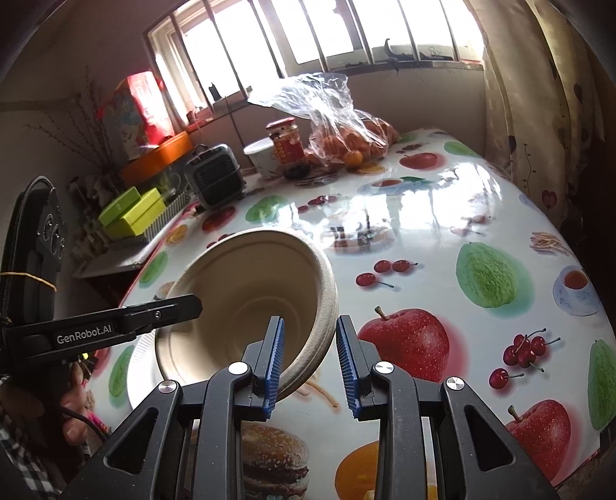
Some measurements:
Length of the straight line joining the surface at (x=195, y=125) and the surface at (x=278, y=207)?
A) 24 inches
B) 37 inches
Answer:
A)
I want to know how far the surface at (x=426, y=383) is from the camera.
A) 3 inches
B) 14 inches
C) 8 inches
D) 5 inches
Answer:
A)
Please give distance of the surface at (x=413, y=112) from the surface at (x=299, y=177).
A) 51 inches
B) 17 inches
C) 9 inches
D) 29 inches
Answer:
B)
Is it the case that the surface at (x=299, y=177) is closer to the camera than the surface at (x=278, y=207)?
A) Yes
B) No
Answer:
B)
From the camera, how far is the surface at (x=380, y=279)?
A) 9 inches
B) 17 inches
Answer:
A)
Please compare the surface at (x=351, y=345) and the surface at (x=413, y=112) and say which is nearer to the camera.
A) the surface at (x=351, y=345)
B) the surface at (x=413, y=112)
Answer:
A)
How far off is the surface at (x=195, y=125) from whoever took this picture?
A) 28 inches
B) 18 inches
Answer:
A)
